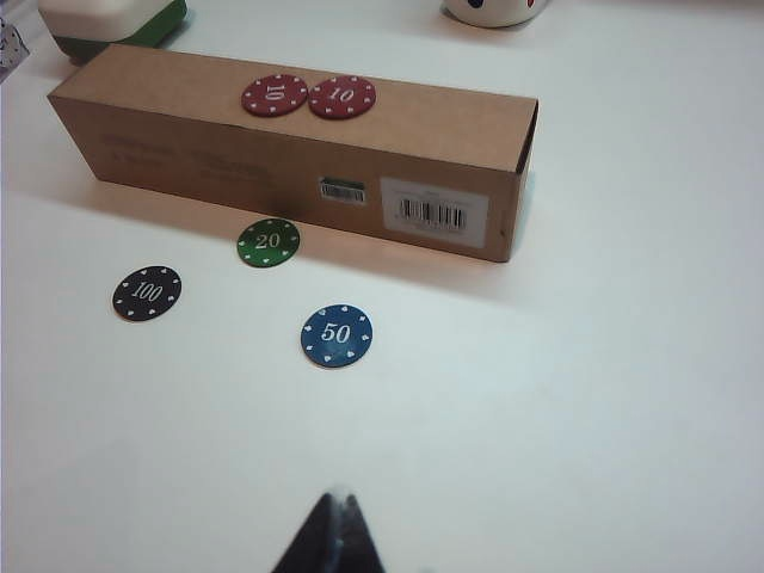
Width-wise, the green chip located at (269,241) comes in at 38 millimeters.
The real-world distance between the green chip located at (269,241) and the box located at (425,170) is approximately 113 millimeters.
